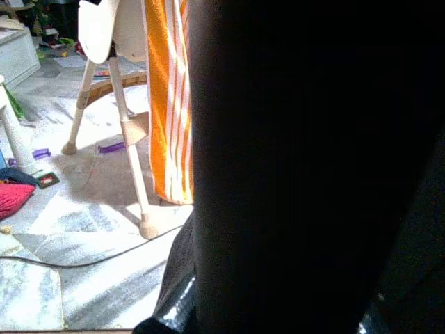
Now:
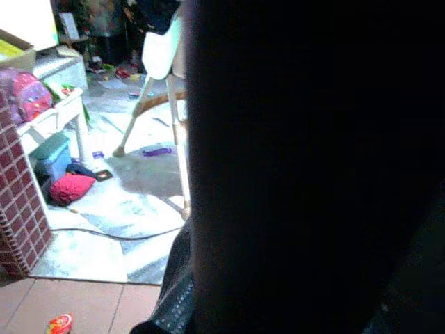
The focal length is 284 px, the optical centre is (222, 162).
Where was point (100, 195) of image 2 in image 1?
[41, 207]
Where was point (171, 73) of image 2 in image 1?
[114, 55]
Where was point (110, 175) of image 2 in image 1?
[57, 180]
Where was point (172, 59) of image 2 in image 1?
[112, 37]
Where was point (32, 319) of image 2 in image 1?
out of view
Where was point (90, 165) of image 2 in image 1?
[30, 169]
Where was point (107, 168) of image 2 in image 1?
[53, 170]
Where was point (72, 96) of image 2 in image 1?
out of view
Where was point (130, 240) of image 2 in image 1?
[73, 268]
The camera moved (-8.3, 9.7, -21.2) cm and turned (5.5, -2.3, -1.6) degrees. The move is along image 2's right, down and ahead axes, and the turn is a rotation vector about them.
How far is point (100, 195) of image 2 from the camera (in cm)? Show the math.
Same point in image 1: (41, 207)
Lens distortion: small
Corrected for the turn = (41, 207) rotated by (-5.5, 2.3, 1.6) degrees = (52, 229)
Disparity in x = 52 - 100 = -48 px
Pixels from centre = 52 - 222 = -170 px
Depth = (focal length * move right - pixels from centre * move ahead) / disparity = (284 * (-8.3) - (-170) * (-21.2)) / (-48) = (-2357.2 - 3604) / (-48) = -5961.2 / (-48) = 124.2 cm
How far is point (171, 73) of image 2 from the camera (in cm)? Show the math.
Same point in image 1: (114, 55)
Lens distortion: small
Corrected for the turn = (114, 55) rotated by (-5.5, 2.3, 1.6) degrees = (132, 84)
Disparity in x = 132 - 171 = -39 px
Pixels from centre = 132 - 222 = -90 px
Depth = (focal length * move right - pixels from centre * move ahead) / disparity = (284 * (-8.3) - (-90) * (-21.2)) / (-39) = (-2357.2 - 1908) / (-39) = -4265.2 / (-39) = 109.4 cm
